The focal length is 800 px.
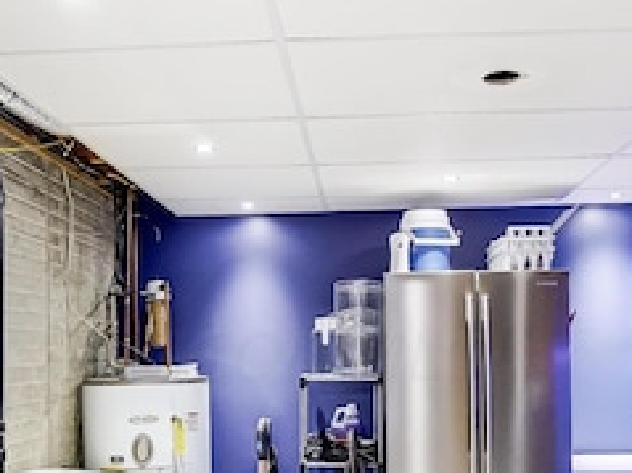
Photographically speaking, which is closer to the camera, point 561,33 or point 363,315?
point 561,33

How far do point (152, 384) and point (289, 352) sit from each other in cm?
111

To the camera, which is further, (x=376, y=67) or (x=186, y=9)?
(x=376, y=67)

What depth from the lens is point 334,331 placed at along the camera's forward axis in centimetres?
415

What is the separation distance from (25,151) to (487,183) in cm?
205

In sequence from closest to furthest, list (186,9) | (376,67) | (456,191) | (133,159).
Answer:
(186,9)
(376,67)
(133,159)
(456,191)

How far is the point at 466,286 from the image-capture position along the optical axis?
3.71m

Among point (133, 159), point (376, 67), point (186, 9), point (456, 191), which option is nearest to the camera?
point (186, 9)

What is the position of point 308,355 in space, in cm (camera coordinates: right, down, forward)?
(-4, 67, 436)

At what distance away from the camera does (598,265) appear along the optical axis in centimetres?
431

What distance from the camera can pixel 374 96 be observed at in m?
2.54

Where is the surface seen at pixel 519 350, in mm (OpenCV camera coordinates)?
(941, 534, 3661)

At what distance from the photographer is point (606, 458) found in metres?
4.02

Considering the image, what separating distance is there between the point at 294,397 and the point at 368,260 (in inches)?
33.9

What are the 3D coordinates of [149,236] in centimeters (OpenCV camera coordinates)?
(-92, 2, 446)

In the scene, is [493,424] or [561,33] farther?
[493,424]

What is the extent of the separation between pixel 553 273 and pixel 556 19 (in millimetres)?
1931

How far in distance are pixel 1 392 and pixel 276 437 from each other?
203cm

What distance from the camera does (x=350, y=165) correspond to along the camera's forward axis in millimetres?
3419

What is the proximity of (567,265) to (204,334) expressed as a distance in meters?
2.01

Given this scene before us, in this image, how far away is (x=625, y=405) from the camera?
422 cm

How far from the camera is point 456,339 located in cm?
367

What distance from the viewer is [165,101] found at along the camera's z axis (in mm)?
2557
